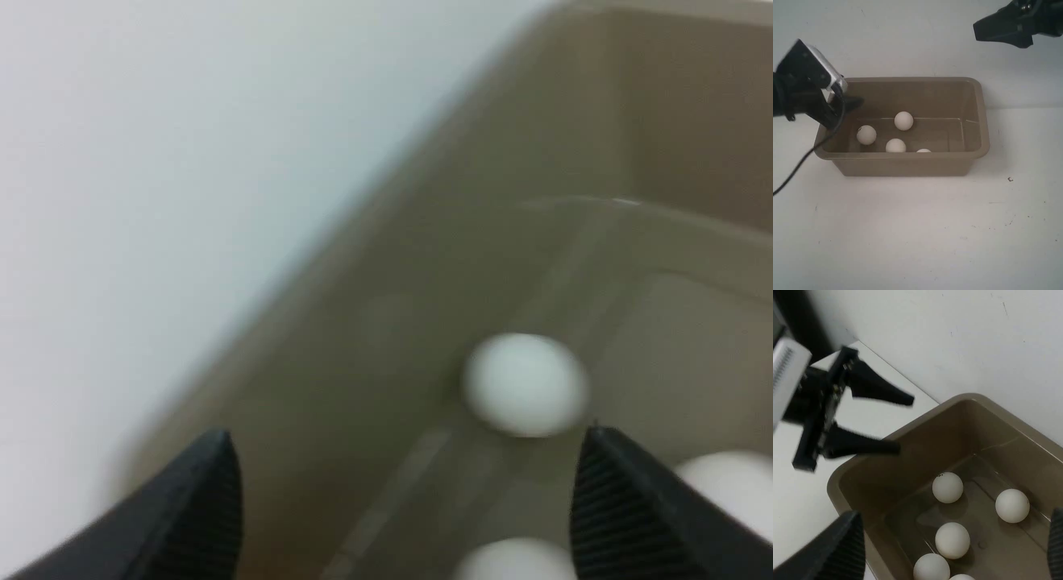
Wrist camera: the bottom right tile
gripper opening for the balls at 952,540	41 mm
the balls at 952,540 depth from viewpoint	411 mm
